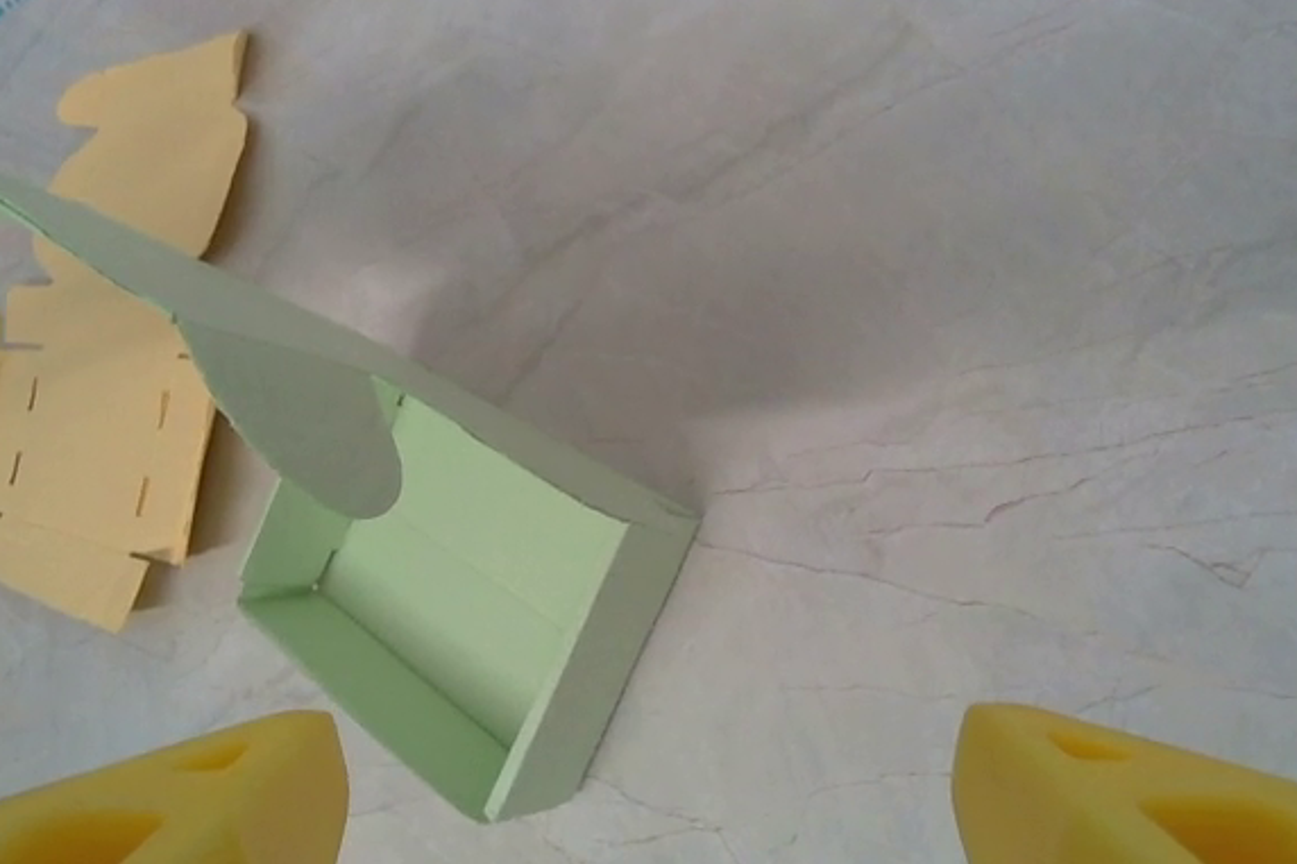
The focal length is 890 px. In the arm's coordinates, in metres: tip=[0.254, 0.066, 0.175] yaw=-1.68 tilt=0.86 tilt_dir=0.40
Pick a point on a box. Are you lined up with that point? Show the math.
Box: pixel (484, 574)
Where the gripper would land if lowered vertically: (960, 690)
Gap right in the picture ≈ -0.162 m
Gap up in the picture ≈ 0.039 m
Picture right, in the arm's axes = (cos(yaw), sin(yaw)) = (cos(-1.68), sin(-1.68)) = (-0.109, -0.994)
Picture up, in the arm's axes = (-sin(yaw), cos(yaw)) = (0.994, -0.109)
Move = gap right × picture right + gap up × picture up = -0.162 × (-0.109, -0.994) + 0.039 × (0.994, -0.109) = (0.056, 0.157) m
Goal = tip + move = (0.254, 0.066) + (0.056, 0.157) = (0.310, 0.223) m
Length of the move = √(0.056² + 0.157²) = 0.167 m
Lined up (within 0.02 m)? 0.167 ≥ 0.02, so no
